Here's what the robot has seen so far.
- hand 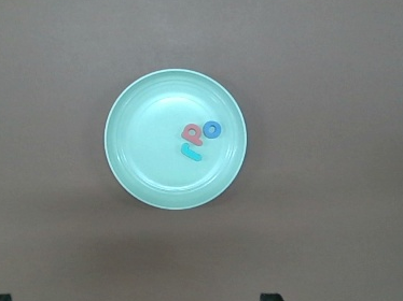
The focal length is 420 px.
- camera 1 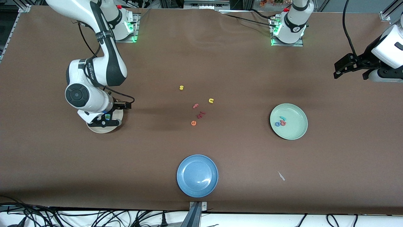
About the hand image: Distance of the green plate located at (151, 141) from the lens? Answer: The green plate located at (151, 141) sits about 23.5 inches away.
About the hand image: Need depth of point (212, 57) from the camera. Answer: Around 23.5 inches.
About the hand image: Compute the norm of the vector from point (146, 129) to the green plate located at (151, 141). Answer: Roughly 0.7 inches in a straight line.
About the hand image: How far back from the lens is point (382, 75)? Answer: Estimated at 24.5 inches.
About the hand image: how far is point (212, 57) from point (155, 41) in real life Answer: Straight line: 3.3 inches.
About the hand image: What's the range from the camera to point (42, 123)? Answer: It's roughly 23.0 inches from the lens.
